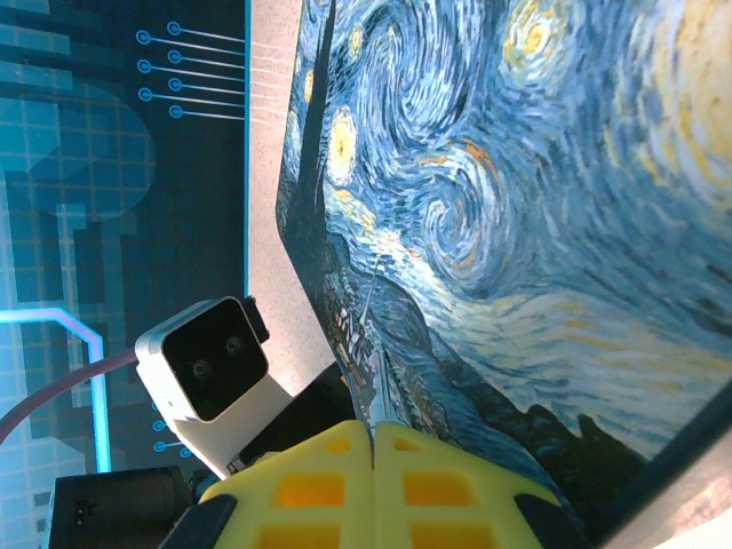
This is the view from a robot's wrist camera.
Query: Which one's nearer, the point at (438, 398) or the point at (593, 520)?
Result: It's the point at (593, 520).
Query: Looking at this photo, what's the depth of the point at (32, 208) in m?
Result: The depth is 0.587 metres.
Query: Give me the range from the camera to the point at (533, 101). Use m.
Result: Somewhere near 0.067 metres.
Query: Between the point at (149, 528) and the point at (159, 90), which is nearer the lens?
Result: The point at (149, 528) is nearer the lens.
